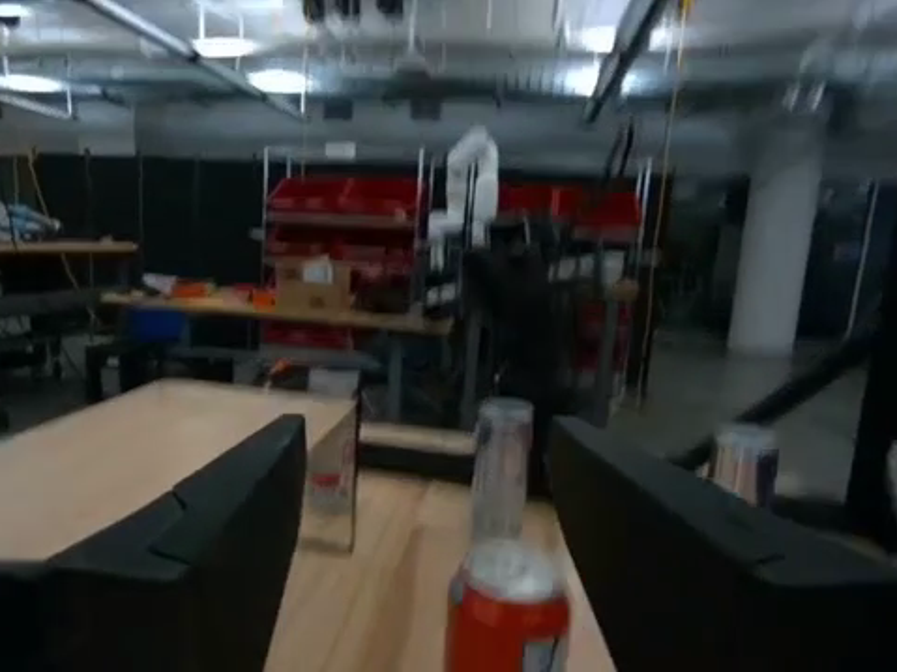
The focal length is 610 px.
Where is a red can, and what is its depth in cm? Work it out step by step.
Position in the image: (508, 598)
Edges: (450, 605), (570, 605)
Apparent span = 570 - 450 = 120 px
Physical span ~ 6.2 cm
Distance = focal length * physical span / apparent span = 610 * 6.2 / 120 = 31.5 cm
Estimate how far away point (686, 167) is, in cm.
453.7
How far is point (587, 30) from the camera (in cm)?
378.3
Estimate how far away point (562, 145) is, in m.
4.59
